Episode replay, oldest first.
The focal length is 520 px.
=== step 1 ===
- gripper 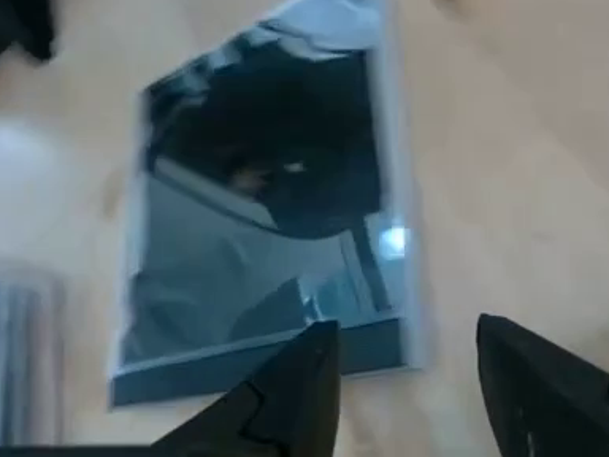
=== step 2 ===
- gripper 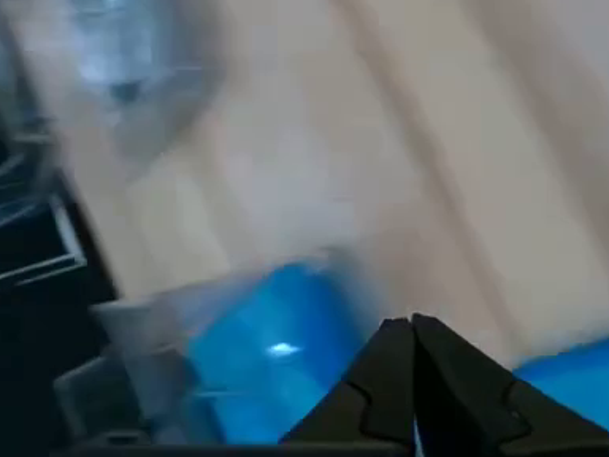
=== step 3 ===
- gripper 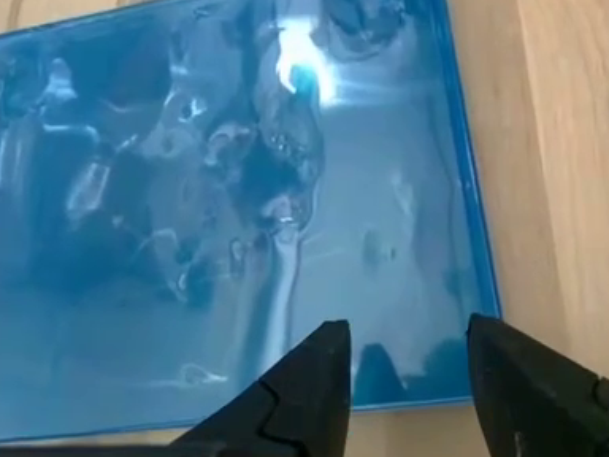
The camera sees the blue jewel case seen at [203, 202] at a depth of 15.1cm.
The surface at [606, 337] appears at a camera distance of 11.7cm.
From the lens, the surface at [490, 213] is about 13.5cm away.
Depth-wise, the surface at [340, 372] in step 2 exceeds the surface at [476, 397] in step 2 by 16.6cm.
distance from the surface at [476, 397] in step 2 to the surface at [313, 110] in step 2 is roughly 18.1cm
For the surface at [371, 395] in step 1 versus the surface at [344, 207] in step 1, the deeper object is the surface at [344, 207] in step 1.
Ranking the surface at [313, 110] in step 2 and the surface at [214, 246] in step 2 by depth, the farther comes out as the surface at [214, 246] in step 2.
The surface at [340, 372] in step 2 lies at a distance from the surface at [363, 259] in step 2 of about 5.3cm.
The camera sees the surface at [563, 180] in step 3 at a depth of 13.1cm.
